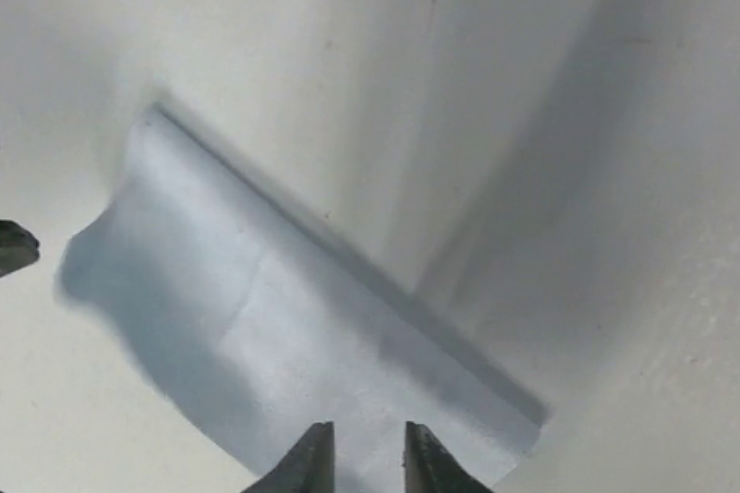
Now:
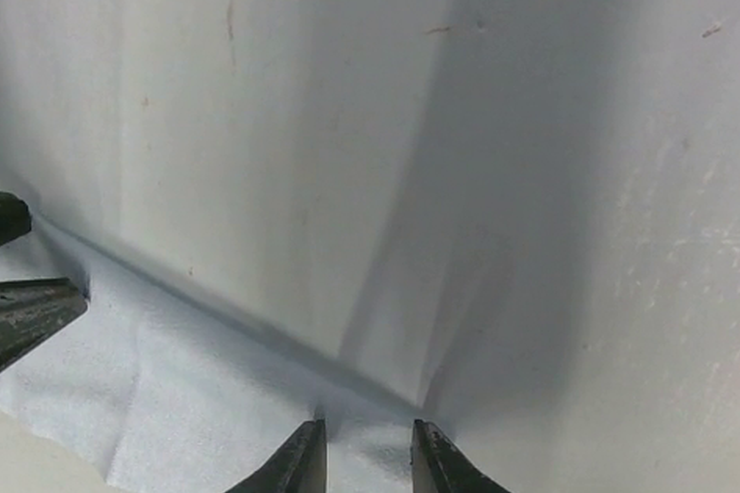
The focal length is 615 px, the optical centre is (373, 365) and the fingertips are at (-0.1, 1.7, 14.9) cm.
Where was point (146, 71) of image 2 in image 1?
[338, 15]
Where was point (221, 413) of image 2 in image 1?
[317, 355]
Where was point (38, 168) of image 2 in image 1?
[189, 77]
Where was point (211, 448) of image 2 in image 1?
[298, 386]
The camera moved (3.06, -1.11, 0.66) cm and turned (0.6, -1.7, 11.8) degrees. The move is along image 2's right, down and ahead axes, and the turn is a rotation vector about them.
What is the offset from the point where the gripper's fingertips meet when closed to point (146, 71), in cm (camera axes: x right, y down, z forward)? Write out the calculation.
Same point in image 1: (338, 15)
Lens distortion: small
Corrected for the turn = (338, 15) rotated by (-0.6, 1.7, -11.8) degrees = (287, 37)
Shift in x = 287 - 146 = 141 px
Pixels from centre = 287 - 373 = -86 px
Depth = (focal length * move right - pixels from centre * move ahead) / shift = (615 * 3.06 - (-86) * 0.66) / 141 = (1881.9 - (-56.76)) / 141 = 1938.66 / 141 = 13.7 cm
Right of the camera = (x - centre x) * depth / focal length = (146 - 373) * 13.7 / 615 = -5.1 cm
Down from the camera = (y - centre y) * depth / focal length = (71 - 365) * 13.7 / 615 = -6.5 cm
From the fingertips = (right, down, depth) - fingertips = (-5.1, -6.5, 13.7) - (-0.1, 1.7, 14.9) = (-5.0, -8.2, -1.2) cm
Would closing now pinch that exact spot? no
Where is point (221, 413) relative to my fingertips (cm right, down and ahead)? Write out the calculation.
Same point in image 1: (317, 355)
Lens distortion: small
Corrected for the turn = (317, 355) rotated by (-0.6, 1.7, -11.8) degrees = (335, 371)
Shift in x = 335 - 221 = 114 px
Pixels from centre = 335 - 373 = -38 px
Depth = (focal length * move right - pixels from centre * move ahead) / shift = (615 * 3.06 - (-38) * 0.66) / 114 = (1881.9 - (-25.08)) / 114 = 1906.98 / 114 = 16.7 cm
Right of the camera = (x - centre x) * depth / focal length = (221 - 373) * 16.7 / 615 = -4.1 cm
Down from the camera = (y - centre y) * depth / focal length = (413 - 365) * 16.7 / 615 = 1.3 cm
From the fingertips = (right, down, depth) - fingertips = (-4.1, 1.3, 16.7) - (-0.1, 1.7, 14.9) = (-4.0, -0.4, 1.8) cm
Would closing now pinch that exact spot? maybe
